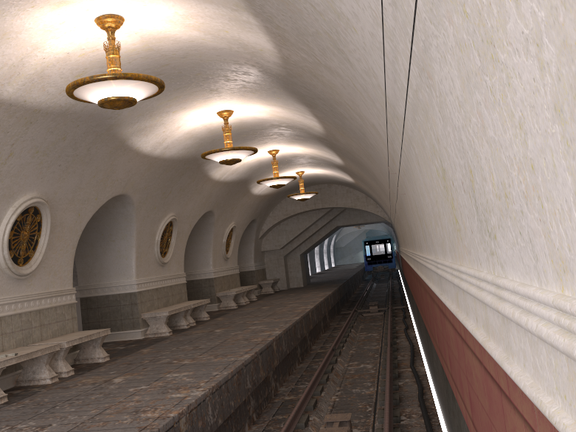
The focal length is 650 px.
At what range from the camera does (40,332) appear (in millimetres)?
9701

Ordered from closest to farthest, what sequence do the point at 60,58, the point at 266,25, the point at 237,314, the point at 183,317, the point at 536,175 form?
the point at 536,175 → the point at 266,25 → the point at 60,58 → the point at 183,317 → the point at 237,314

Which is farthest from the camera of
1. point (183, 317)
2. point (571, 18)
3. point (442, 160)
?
point (183, 317)

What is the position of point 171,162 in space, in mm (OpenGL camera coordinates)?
(-2350, 1079, -13099)

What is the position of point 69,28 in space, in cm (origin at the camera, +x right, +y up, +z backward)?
(-228, 196, -673)

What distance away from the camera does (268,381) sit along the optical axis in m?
11.0

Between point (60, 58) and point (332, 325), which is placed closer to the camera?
point (60, 58)

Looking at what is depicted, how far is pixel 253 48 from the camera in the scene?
7283mm

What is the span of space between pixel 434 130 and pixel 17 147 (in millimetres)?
7029

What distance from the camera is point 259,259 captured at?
86.7 ft

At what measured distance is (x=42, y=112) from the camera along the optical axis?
26.8 feet

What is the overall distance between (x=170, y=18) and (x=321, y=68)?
5.74 ft

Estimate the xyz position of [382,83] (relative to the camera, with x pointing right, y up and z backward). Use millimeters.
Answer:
(545, 766, -3797)

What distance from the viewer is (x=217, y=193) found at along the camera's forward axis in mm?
17574

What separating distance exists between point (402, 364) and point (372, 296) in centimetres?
2047

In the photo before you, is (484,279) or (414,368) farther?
(414,368)

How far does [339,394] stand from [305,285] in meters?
17.3

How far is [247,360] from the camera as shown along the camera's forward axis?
30.0 ft

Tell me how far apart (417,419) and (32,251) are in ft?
19.7

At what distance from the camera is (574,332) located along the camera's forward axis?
1045mm

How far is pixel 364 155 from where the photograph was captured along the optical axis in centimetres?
1064

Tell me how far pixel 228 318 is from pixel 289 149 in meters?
4.44

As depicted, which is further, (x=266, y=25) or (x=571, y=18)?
(x=266, y=25)
